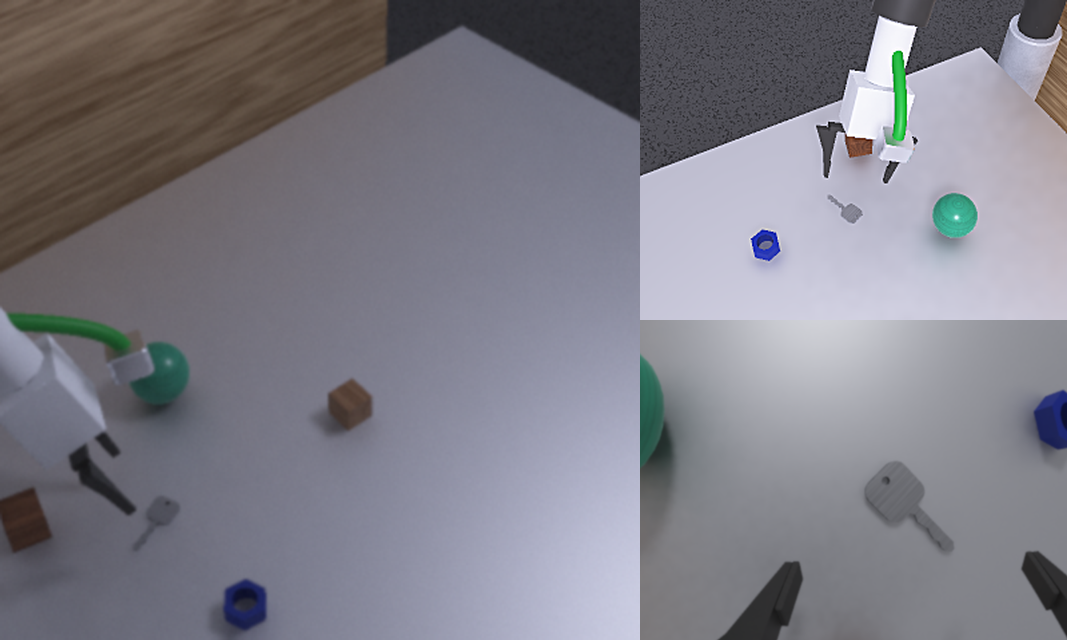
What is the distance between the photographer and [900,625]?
0.136m

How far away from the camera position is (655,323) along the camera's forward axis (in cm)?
11.7

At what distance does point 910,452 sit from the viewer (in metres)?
0.140

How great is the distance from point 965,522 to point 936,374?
0.263 ft

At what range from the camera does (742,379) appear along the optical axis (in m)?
0.126

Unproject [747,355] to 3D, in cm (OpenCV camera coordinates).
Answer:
(-5.3, -5.8, 12.6)

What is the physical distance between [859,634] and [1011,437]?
0.446 feet

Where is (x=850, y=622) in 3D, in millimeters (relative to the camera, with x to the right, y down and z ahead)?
(-3, 70, 132)

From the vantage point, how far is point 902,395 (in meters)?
0.140

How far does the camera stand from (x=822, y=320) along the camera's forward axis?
0.133 metres

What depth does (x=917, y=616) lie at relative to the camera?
138 millimetres

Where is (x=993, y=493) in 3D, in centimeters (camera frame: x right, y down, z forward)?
(7.6, 0.8, 14.8)

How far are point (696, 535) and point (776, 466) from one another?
0.165ft

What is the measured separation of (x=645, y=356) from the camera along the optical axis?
116 mm

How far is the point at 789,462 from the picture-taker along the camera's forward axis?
0.424ft
